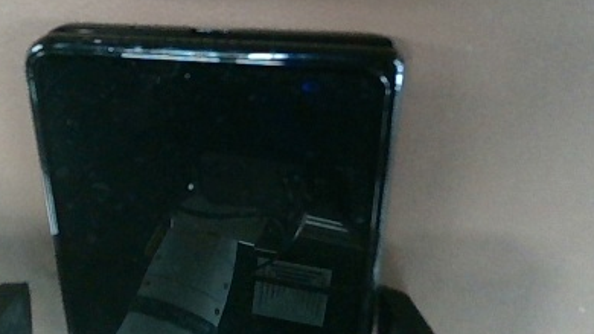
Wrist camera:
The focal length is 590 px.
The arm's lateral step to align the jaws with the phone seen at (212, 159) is 0.3 centimeters right.
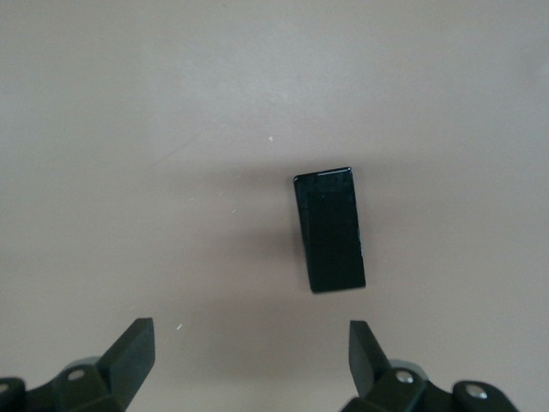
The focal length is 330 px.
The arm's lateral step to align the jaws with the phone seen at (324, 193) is 7.1 centimeters right.
